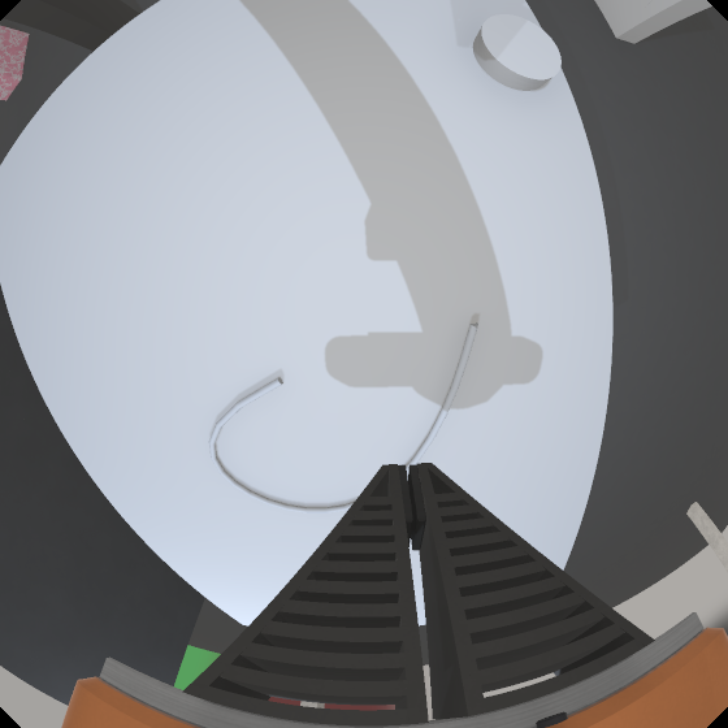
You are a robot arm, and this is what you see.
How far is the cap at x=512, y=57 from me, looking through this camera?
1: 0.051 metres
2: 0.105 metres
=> 2
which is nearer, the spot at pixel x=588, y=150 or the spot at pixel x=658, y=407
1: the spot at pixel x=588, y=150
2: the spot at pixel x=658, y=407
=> 1
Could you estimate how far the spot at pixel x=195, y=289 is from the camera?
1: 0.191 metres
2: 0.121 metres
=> 1
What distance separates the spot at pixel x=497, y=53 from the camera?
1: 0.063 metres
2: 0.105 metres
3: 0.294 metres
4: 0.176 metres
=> 2
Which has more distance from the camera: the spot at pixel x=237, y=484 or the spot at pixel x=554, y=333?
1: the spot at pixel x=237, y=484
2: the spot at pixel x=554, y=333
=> 1
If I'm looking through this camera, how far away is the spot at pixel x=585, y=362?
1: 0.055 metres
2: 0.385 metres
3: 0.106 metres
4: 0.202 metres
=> 4
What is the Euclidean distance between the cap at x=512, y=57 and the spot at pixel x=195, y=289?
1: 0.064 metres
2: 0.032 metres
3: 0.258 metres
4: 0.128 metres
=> 3
